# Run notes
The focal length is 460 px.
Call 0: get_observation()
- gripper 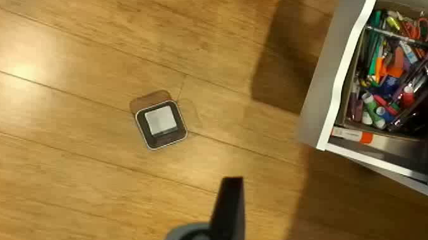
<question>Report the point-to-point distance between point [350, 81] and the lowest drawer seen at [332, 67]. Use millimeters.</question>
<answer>44 mm</answer>
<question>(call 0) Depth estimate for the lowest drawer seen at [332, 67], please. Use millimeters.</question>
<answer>833 mm</answer>
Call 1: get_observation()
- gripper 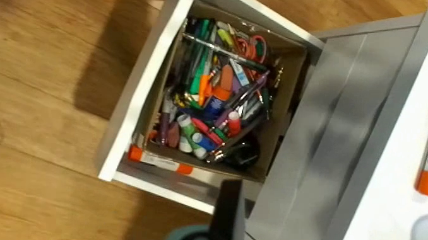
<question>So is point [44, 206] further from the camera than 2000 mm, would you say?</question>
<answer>no</answer>
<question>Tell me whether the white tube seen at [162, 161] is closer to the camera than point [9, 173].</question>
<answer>yes</answer>
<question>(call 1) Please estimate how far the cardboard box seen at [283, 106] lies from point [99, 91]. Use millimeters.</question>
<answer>506 mm</answer>
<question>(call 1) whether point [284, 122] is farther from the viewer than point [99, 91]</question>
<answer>no</answer>
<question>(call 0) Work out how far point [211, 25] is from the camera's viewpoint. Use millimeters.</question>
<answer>1230 mm</answer>
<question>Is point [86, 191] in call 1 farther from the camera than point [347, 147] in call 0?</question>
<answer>yes</answer>
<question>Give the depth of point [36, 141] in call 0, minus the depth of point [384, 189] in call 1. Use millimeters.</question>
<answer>740 mm</answer>
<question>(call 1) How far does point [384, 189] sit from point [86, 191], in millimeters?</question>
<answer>815 mm</answer>
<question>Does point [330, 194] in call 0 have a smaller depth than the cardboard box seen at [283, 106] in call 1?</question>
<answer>no</answer>
